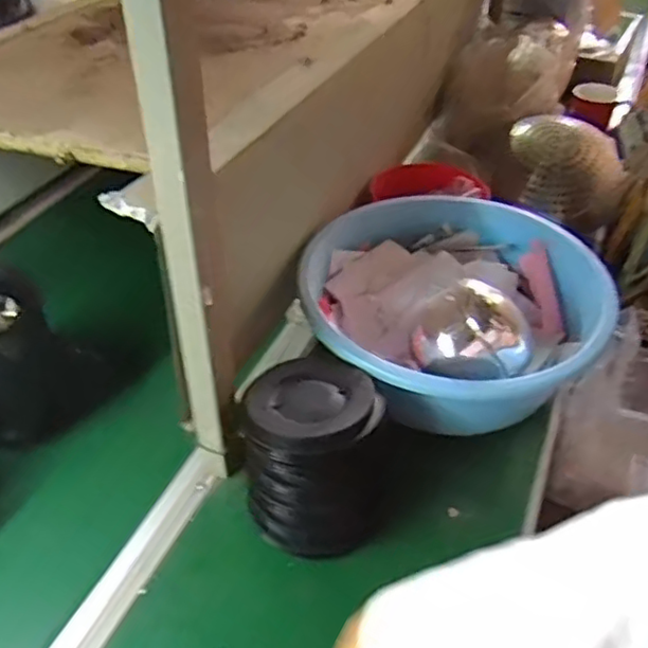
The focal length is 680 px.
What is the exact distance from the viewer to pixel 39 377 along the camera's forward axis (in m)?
0.781

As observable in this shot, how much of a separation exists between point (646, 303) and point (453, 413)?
37.6 cm

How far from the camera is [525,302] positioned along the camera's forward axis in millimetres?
899

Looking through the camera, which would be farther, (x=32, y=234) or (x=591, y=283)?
(x=32, y=234)

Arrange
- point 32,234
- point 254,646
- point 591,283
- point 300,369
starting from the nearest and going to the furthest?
point 254,646
point 300,369
point 591,283
point 32,234

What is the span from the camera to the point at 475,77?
4.194 ft

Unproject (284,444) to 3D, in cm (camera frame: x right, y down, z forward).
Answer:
(-3.7, 11.2, 63.1)

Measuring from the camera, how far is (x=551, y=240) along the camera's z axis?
2.920ft

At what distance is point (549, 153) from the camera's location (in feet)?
3.744

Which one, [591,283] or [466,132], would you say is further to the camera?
[466,132]

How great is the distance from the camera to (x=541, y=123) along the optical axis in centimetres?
117.9

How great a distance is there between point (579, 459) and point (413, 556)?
0.280 m

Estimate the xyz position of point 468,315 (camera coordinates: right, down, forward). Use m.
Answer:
(0.157, -0.010, 0.735)

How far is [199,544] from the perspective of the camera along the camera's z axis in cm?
69.1

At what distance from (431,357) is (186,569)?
1.119 feet

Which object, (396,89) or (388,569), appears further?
(396,89)

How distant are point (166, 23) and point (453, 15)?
0.987m

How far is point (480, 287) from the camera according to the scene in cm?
75.6

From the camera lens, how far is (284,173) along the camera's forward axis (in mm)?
1020

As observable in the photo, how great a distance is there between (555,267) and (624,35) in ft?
3.975

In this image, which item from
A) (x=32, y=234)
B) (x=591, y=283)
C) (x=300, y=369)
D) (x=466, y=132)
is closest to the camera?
(x=300, y=369)

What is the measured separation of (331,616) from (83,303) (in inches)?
29.31

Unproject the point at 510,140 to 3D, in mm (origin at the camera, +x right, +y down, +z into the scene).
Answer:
(331, -326, 1201)
